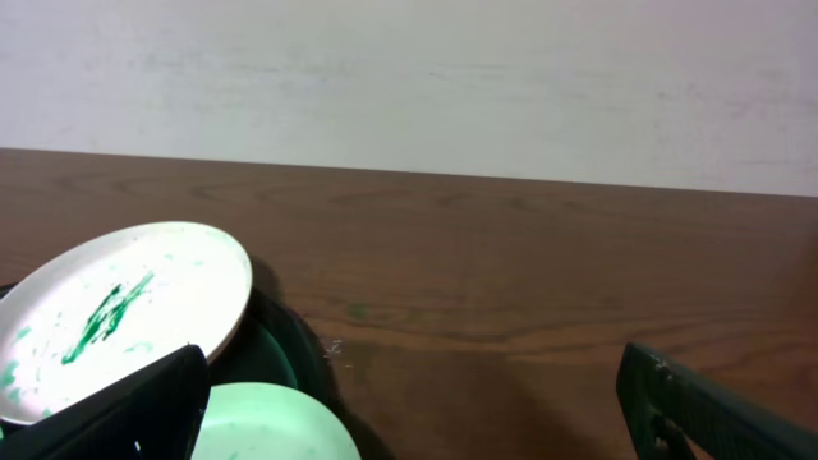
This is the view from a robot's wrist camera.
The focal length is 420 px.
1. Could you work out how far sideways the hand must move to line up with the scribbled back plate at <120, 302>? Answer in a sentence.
Lining my fingers up with the scribbled back plate at <120, 302> takes a sideways move of 22.7 cm to the left.
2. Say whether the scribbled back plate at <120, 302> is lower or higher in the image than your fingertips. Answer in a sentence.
The scribbled back plate at <120, 302> is higher in the image.
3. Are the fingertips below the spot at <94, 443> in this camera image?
No.
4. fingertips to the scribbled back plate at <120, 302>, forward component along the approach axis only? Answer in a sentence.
In the pointing direction, the distance still to close between the jaws and the scribbled back plate at <120, 302> is 19.9 cm.
